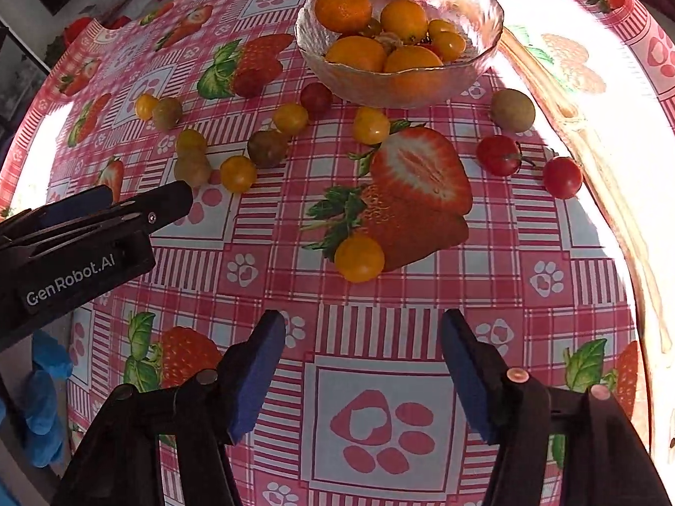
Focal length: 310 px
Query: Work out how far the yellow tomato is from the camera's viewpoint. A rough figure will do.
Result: 5 inches, roughly.
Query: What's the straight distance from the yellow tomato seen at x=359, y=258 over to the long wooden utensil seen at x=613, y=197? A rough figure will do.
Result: That's roughly 6 inches.
